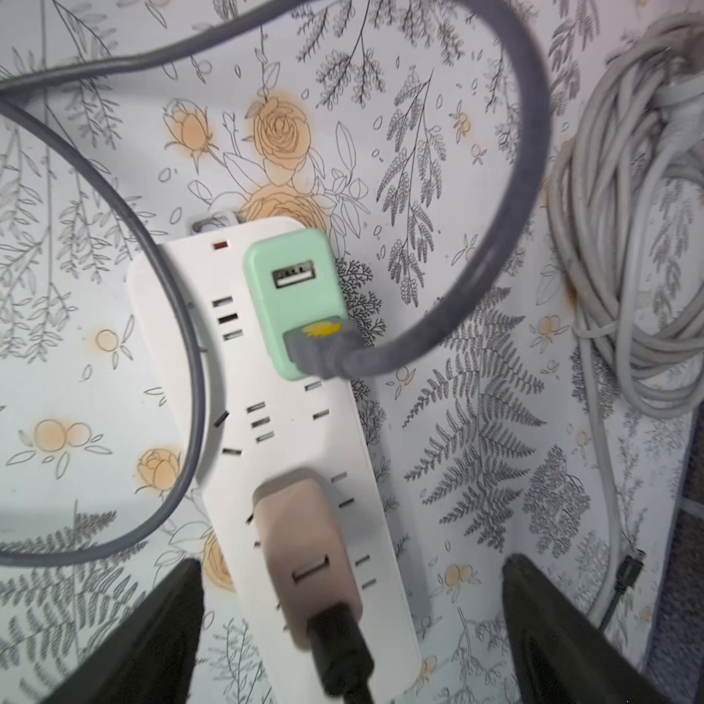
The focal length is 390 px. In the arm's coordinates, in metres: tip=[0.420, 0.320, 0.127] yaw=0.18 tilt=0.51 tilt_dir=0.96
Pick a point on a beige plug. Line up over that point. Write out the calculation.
Beige plug: at (294, 517)
Where the gripper would land: (295, 482)
Gap right in the picture ≈ -0.003 m
Gap up in the picture ≈ -0.007 m
Picture right, in the arm's axes = (cos(yaw), sin(yaw)) = (cos(0.18), sin(0.18)) = (0.984, 0.179)
Picture up, in the arm's axes = (-sin(yaw), cos(yaw)) = (-0.179, 0.984)
Move = gap right * picture right + gap up * picture up = -0.003 * (0.984, 0.179) + (-0.007) * (-0.179, 0.984) = (-0.002, -0.007) m
New position = tip + move = (0.420, 0.320) + (-0.002, -0.007) = (0.418, 0.313) m
Distance to move = sqrt((-0.002)^2 + (-0.007)^2) = 0.007 m
Lined up to begin with (within 0.02 m)? 0.007 < 0.02, so yes
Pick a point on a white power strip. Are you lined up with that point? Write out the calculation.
White power strip: at (282, 426)
Where the gripper would land: (295, 482)
Gap right in the picture ≈ 0.000 m
Gap up in the picture ≈ 0.014 m
Picture right, in the arm's axes = (cos(yaw), sin(yaw)) = (cos(0.18), sin(0.18)) = (0.984, 0.179)
Picture up, in the arm's axes = (-sin(yaw), cos(yaw)) = (-0.179, 0.984)
Move = gap right * picture right + gap up * picture up = 0.000 * (0.984, 0.179) + 0.014 * (-0.179, 0.984) = (-0.003, 0.014) m
New position = tip + move = (0.420, 0.320) + (-0.003, 0.014) = (0.417, 0.334) m
Distance to move = sqrt((-0.003)^2 + 0.014^2) = 0.014 m
Lined up (within 0.02 m)? 0.014 < 0.02, so yes
